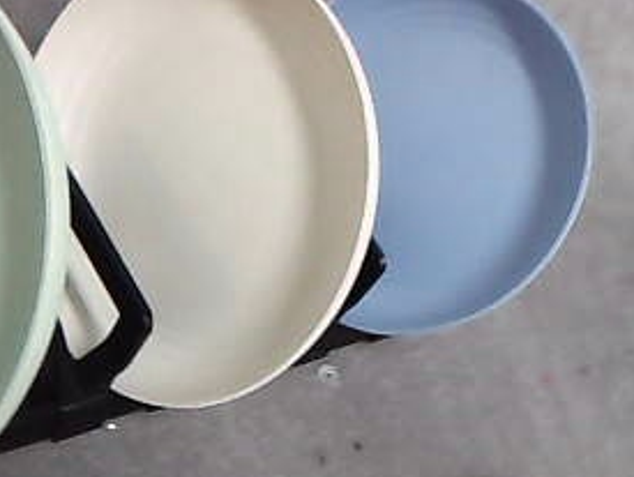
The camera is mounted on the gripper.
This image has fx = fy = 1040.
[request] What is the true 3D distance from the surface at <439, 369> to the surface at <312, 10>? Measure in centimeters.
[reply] 25.2 cm
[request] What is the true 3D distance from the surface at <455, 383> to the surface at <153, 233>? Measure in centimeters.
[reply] 21.8 cm
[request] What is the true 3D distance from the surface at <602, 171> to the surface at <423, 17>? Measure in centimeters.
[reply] 29.9 cm
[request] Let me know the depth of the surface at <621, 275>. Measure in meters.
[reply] 0.738 m
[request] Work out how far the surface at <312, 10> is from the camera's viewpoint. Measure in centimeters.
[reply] 42.9 cm
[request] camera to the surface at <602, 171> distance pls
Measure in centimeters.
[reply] 81.1 cm
